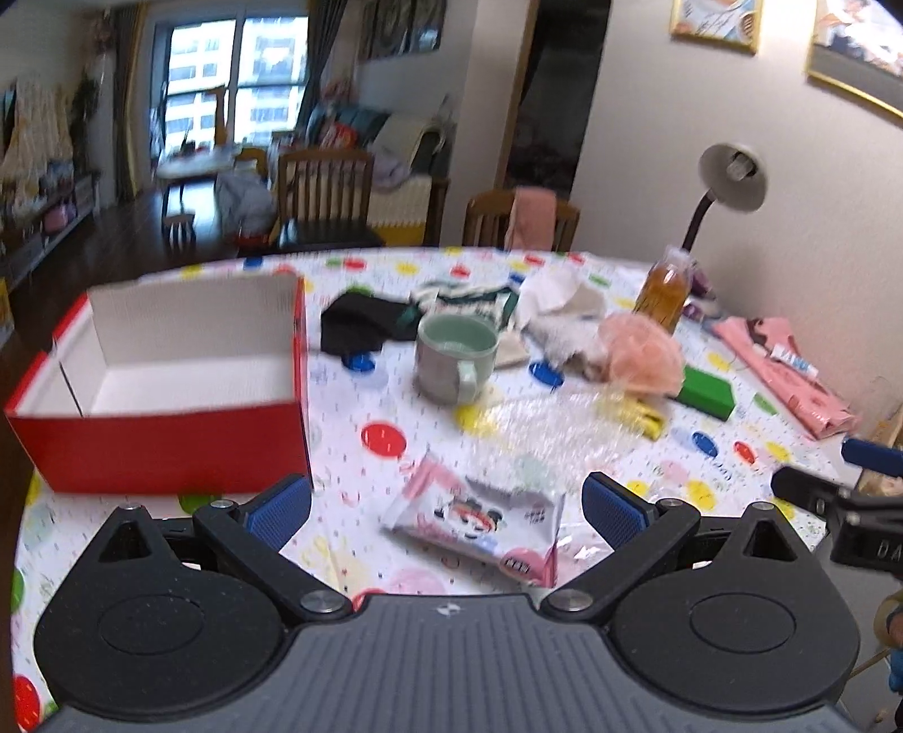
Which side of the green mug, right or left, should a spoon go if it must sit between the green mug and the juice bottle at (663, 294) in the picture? right
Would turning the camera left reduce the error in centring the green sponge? no
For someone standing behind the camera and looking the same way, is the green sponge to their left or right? right
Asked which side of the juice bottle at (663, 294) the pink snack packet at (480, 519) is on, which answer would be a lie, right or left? right
